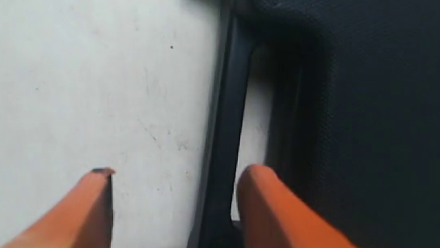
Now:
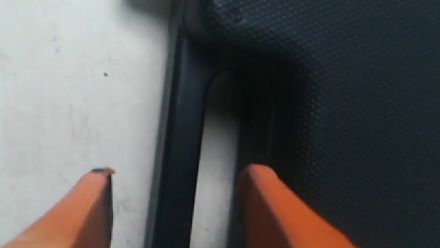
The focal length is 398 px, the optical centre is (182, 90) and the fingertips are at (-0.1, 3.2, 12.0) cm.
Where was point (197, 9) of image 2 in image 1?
out of view
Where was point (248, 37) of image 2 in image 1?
[282, 17]
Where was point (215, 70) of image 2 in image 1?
[255, 41]
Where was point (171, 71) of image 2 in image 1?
[224, 45]
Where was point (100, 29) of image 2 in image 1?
[169, 13]
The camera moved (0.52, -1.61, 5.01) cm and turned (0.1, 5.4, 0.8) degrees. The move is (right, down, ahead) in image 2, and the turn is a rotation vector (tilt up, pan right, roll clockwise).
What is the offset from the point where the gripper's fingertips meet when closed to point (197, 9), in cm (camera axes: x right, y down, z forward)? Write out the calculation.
Match in image 1: out of view, so can't triangulate
Depth: about 13.2 cm
Right of the camera = (x - centre x) * depth / focal length = (197 - 182) * 13.2 / 398 = 0.5 cm
Down from the camera = (y - centre y) * depth / focal length = (9 - 90) * 13.2 / 398 = -2.7 cm
Offset = (right, down, depth) - fingertips = (0.5, -2.7, 13.2) - (-0.1, 3.2, 12.0) = (0.6, -5.9, 1.2) cm
Between the fingers? no
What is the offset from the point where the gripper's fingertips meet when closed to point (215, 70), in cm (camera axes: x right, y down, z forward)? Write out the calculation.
Match in image 1: (255, 41)
Lens distortion: small
With the camera's turn undone = (255, 41) rotated by (-0.1, -5.4, -0.8) degrees = (216, 42)
Parallax in y = 42 - 70 = -28 px
Pixels from centre = 42 - 90 = -48 px
Depth = (focal length * move down - pixels from centre * move ahead) / parallax = (398 * (-1.61) - (-48) * 5.01) / (-28) = (-640.78 - (-240.48)) / (-28) = -400.3 / (-28) = 14.3 cm
Right of the camera = (x - centre x) * depth / focal length = (215 - 182) * 14.3 / 398 = 1.2 cm
Down from the camera = (y - centre y) * depth / focal length = (70 - 90) * 14.3 / 398 = -0.7 cm
Offset = (right, down, depth) - fingertips = (1.2, -0.7, 14.3) - (-0.1, 3.2, 12.0) = (1.3, -3.9, 2.3) cm
Between the fingers? no
